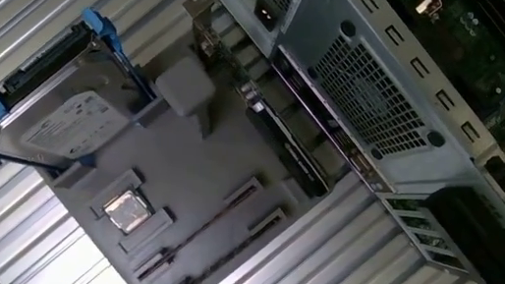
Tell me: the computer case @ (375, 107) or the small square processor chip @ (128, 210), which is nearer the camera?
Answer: the computer case
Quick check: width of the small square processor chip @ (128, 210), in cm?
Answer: approx. 3.5 cm
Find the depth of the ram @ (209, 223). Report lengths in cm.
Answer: approx. 36.9 cm
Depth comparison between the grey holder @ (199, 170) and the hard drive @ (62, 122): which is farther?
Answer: the grey holder
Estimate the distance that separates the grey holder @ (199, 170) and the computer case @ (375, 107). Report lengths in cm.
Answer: approx. 16.9 cm
